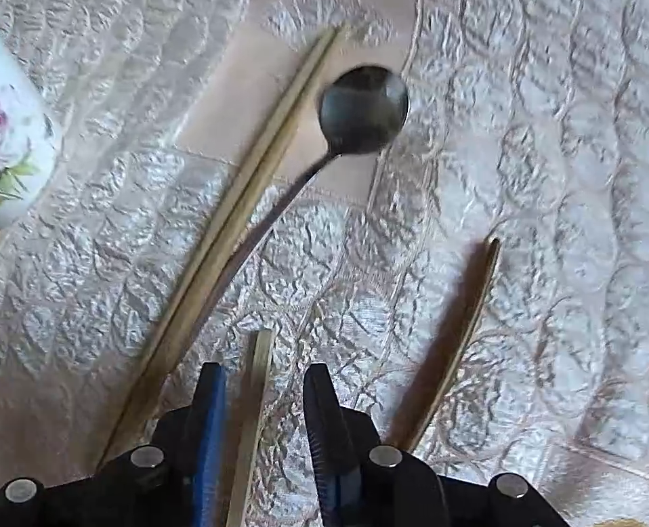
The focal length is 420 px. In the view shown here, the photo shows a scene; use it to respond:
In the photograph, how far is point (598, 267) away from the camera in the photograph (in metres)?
0.142

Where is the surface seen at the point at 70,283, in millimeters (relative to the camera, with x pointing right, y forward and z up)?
(-119, 171, -9)

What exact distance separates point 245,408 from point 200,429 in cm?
5.7

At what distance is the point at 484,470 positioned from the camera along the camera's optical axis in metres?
0.122

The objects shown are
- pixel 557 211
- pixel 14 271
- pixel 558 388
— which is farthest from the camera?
pixel 14 271

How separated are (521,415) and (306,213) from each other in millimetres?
112

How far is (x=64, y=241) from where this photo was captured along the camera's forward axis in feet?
0.590

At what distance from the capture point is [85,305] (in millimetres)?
166

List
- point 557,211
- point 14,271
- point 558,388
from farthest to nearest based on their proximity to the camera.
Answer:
1. point 14,271
2. point 557,211
3. point 558,388

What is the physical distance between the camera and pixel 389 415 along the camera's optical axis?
5.32 inches

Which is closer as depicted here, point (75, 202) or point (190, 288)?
point (190, 288)

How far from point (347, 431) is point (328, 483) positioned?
0.016 metres

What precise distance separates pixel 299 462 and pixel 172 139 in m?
0.157

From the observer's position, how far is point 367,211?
162 millimetres

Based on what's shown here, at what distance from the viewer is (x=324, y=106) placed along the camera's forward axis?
0.176m

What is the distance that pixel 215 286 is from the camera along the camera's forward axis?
0.160 metres

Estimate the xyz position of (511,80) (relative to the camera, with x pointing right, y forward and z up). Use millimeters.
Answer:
(90, 167, 83)

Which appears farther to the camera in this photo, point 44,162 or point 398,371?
point 44,162

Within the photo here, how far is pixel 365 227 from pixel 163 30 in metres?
0.182

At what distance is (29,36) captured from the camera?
0.241 metres

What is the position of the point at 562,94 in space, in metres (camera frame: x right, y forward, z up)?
(0.115, 0.161, 0.078)

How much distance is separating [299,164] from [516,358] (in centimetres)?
11.6

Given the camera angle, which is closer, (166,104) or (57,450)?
(57,450)
